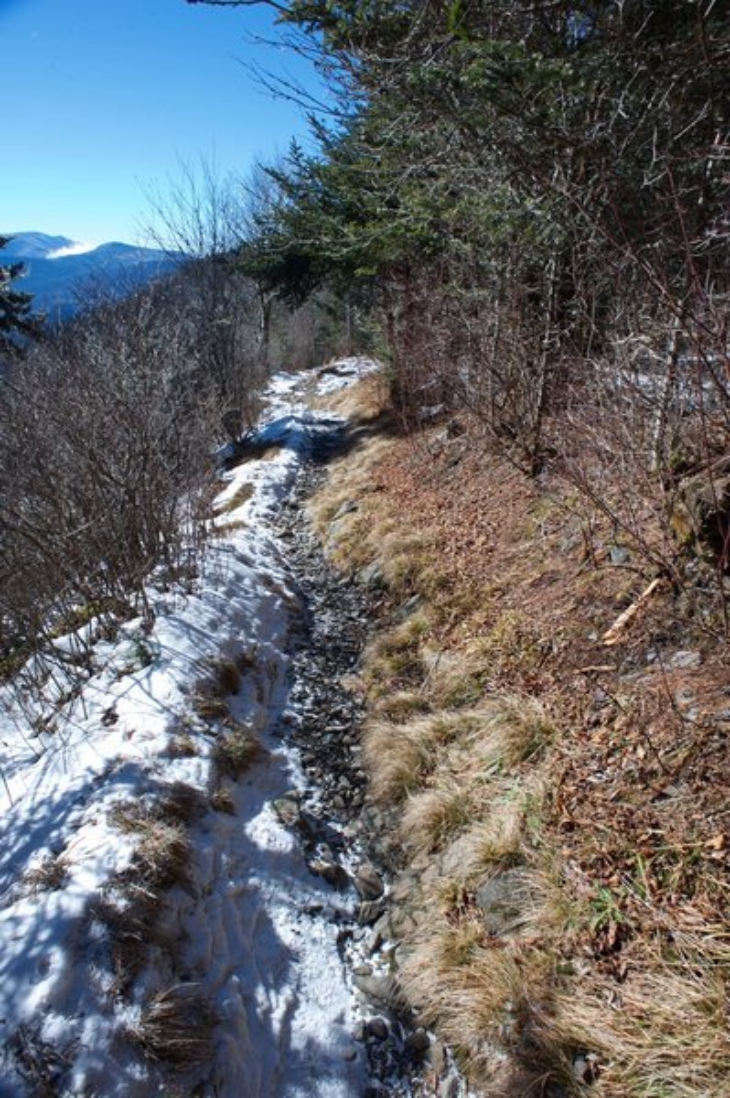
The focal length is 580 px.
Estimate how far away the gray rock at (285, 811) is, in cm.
361.8
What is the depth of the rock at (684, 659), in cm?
318.2
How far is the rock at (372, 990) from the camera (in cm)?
277.5
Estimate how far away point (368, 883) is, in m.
3.256
